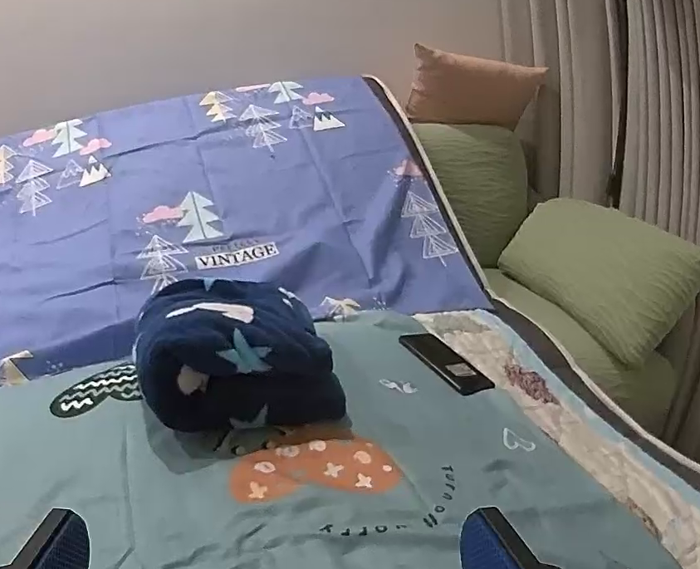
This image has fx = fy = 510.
Query: Depth-wise, how much farther is point (509, 171) than point (396, 366)? In centimeters, please.
Result: 70.5 cm.
Query: Is point (115, 468) farther from the camera than point (605, 350)?
Result: Nope.
Query: From this vantage point, how far off is point (272, 431)? In centimeters, please.
Result: 47.5 cm.
Query: Calculate the distance from point (605, 350) to point (115, 468). In centimeters, please.
Result: 88.4 cm.
Query: How far away does point (551, 486) sit from the point where this was shot? In centimeters, please.
Result: 45.2 cm.
Query: What depth would a depth sensor at the camera report for point (74, 523)? In centimeters, please.
Result: 8.8 cm.
Query: Estimate the true distance between point (396, 366) and point (551, 486). In centimeters, please.
Result: 27.6 cm.
